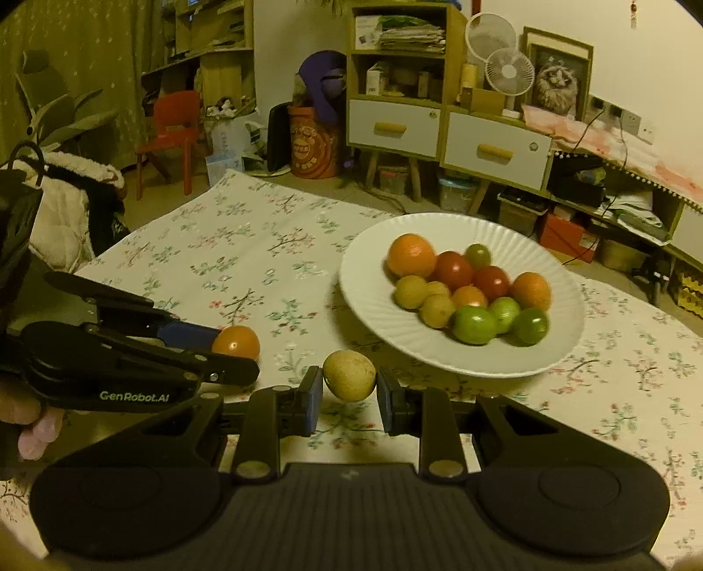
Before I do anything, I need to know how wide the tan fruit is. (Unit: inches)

1.0 inches

